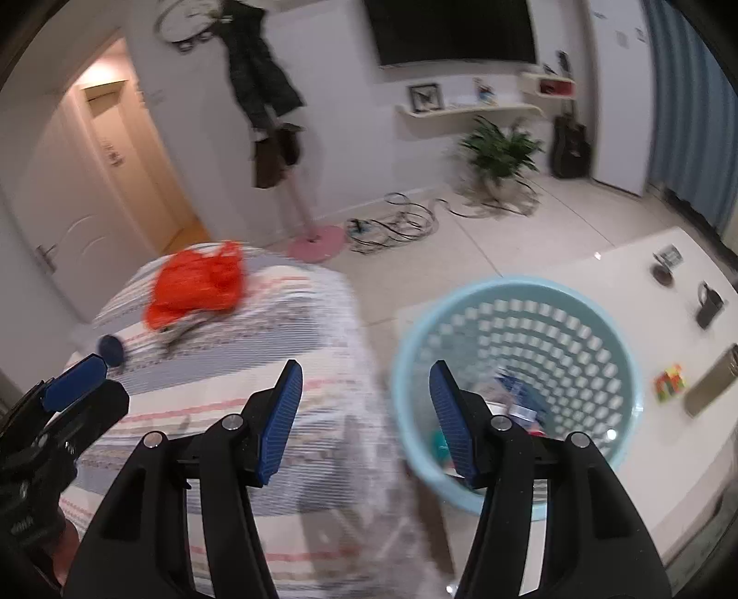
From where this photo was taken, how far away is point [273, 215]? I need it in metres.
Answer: I'd say 1.701 m.
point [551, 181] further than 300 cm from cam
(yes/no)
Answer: No.
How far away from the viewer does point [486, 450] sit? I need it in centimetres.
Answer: 6.8 cm from the camera.
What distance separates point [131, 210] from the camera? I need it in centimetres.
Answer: It's 185.8 cm away.
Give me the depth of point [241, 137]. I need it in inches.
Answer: Roughly 51.5 in from the viewpoint.
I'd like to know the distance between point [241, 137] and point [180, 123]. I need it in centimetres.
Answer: Somewhere around 42.4 cm.
